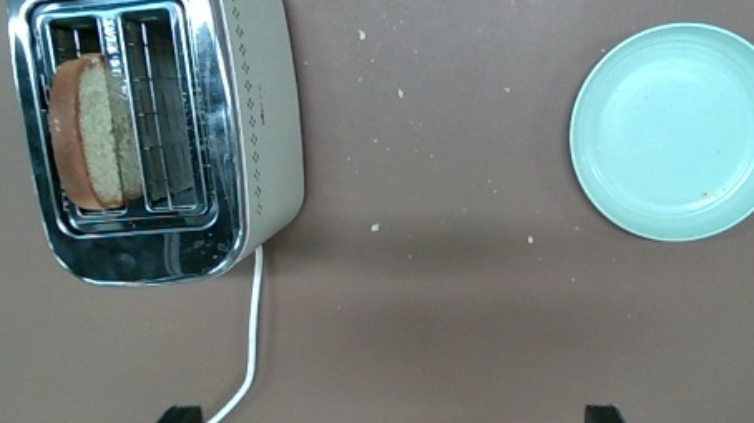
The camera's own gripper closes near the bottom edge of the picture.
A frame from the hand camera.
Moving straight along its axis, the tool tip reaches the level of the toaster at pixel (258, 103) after 333 millimeters.
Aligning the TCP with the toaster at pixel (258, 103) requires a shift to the left.
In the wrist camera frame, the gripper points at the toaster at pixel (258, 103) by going up.
